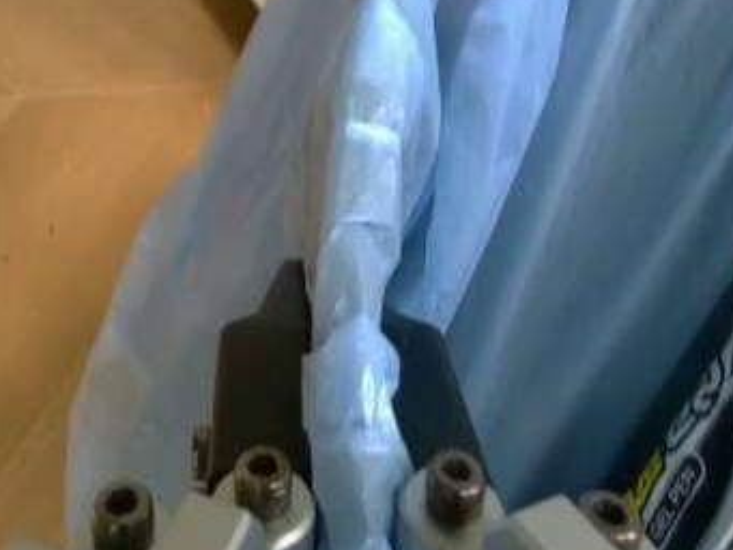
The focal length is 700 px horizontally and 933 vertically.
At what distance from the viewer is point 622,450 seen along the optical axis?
0.215 meters

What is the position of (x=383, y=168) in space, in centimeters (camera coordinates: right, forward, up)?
(0.2, 9.8, 1.1)

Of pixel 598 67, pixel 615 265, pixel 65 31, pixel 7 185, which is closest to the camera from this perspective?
pixel 598 67

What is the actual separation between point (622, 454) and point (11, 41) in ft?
1.525

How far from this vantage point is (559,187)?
0.606 ft

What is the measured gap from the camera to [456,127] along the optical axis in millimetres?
144

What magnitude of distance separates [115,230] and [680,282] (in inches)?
14.26

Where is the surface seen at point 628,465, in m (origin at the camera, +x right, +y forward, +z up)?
(0.075, 0.214, -0.042)

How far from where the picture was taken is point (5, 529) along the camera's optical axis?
0.361 meters

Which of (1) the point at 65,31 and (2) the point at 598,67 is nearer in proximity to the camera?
(2) the point at 598,67

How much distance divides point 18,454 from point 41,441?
1.4cm

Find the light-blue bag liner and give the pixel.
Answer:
(364, 319)

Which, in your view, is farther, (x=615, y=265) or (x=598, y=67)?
(x=615, y=265)

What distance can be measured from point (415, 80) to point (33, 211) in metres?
0.403

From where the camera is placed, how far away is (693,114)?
0.600 feet

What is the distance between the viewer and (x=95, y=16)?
520 mm

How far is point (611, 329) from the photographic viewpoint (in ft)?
0.667

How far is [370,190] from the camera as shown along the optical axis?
9.5 centimetres
